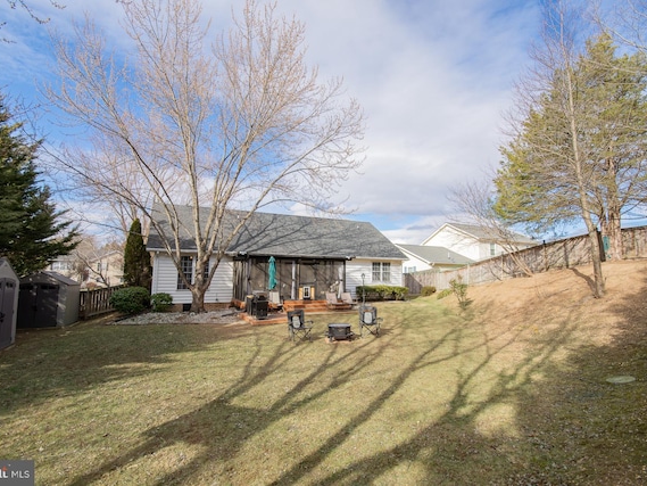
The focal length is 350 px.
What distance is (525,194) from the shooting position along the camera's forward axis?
17.3m

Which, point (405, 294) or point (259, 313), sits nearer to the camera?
point (259, 313)

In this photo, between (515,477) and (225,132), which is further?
(225,132)

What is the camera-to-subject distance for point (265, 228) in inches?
859

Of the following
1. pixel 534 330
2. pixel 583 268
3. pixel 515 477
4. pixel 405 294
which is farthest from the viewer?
pixel 405 294

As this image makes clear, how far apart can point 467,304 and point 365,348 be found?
29.7 feet

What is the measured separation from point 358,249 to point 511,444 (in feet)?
58.4

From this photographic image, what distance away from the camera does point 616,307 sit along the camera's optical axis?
1037 centimetres

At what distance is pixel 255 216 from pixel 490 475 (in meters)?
20.8

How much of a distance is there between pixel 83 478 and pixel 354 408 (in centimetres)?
372

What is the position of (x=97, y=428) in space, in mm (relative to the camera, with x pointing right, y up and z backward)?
(-3279, -2683, -5011)

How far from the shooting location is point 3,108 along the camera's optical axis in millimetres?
8939

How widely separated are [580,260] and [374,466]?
17.8m

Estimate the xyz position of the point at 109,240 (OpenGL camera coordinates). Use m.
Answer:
(-19.88, 0.21, -32.17)

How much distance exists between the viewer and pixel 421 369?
7926 millimetres

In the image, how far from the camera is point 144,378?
729 cm

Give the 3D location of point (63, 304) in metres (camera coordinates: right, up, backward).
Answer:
(-10.22, -2.41, -13.56)

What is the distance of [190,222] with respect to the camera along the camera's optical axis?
2037cm

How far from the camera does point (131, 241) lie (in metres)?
19.5

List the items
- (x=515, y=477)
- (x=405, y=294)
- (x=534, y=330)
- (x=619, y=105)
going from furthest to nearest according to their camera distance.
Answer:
(x=405, y=294)
(x=619, y=105)
(x=534, y=330)
(x=515, y=477)

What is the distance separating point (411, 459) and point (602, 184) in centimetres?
1519

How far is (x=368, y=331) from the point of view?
12.3m

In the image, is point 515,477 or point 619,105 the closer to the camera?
point 515,477
